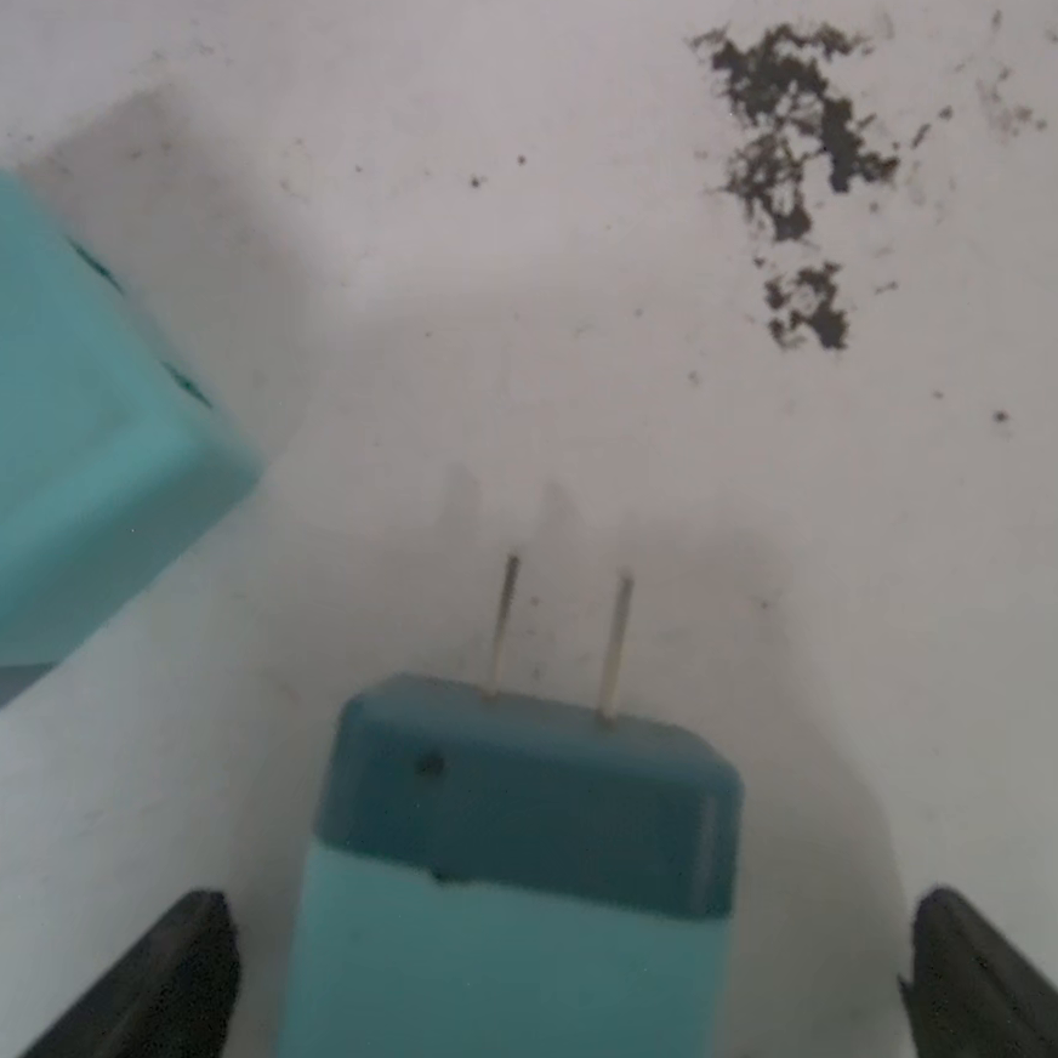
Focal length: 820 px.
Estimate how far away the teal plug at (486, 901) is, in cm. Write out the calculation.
Actual size ≈ 4.0 cm
Edges: (304, 870), (728, 943)
Size in pixels = √((728 - 304)² + (943 - 870)²) = 430 px
Depth = focal length × actual size / size in pixels = 820 × 4.0 / 430 = 7.6 cm
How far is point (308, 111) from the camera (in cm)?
11.5
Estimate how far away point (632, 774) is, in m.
0.078
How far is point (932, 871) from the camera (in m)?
0.102
